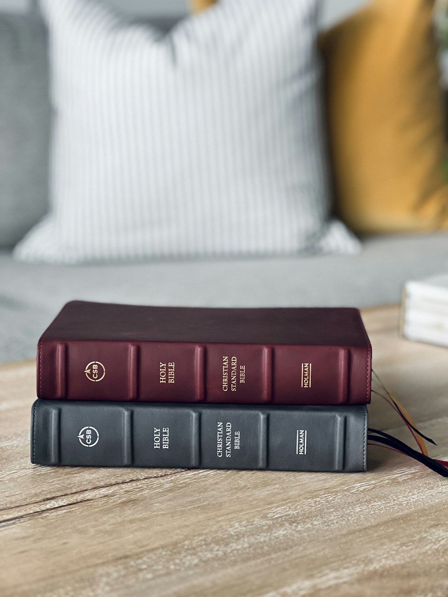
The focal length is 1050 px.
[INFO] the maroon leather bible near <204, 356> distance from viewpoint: 0.738 meters
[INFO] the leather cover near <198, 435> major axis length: 0.237 meters
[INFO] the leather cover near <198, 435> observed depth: 0.743 meters
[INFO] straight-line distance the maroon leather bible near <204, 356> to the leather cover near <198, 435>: 0.057 meters
